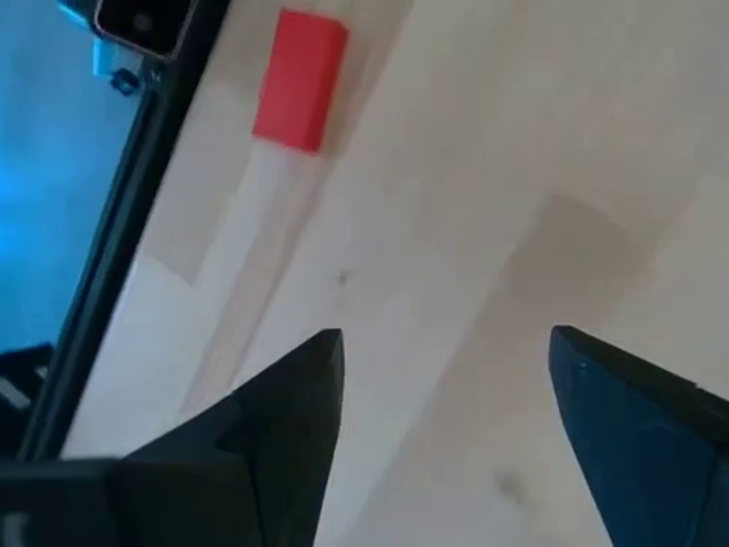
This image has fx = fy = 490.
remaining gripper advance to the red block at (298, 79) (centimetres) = 15.9
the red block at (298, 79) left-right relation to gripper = left
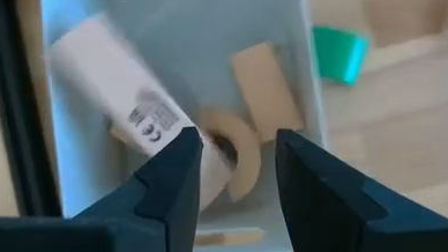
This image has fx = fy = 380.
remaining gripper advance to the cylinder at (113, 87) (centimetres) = 9.7
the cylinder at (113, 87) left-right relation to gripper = left
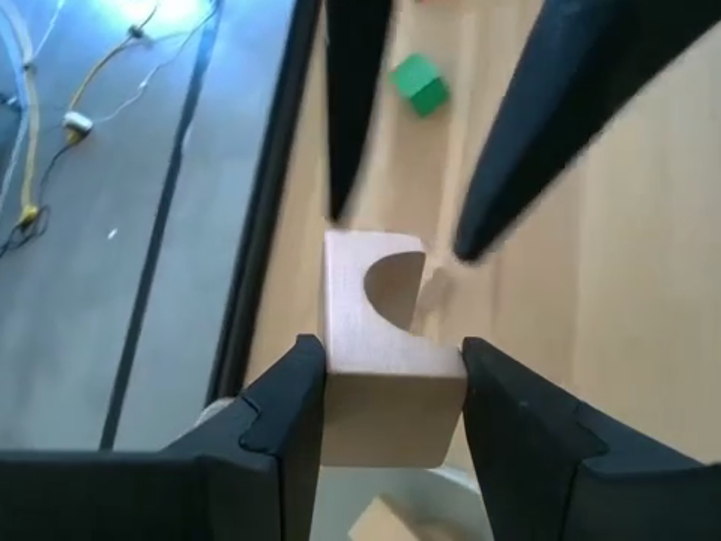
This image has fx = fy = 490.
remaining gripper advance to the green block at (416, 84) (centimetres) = 30.6
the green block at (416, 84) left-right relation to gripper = right
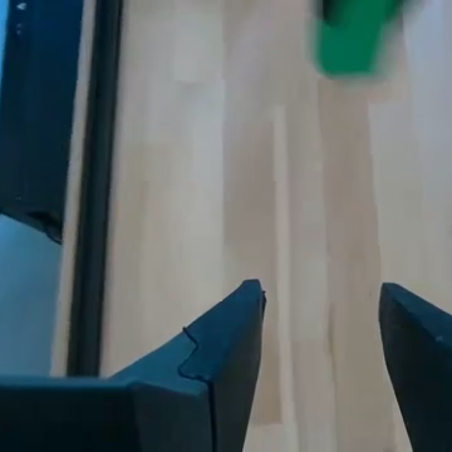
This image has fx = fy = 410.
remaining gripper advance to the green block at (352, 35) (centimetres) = 10.5
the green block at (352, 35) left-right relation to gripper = right
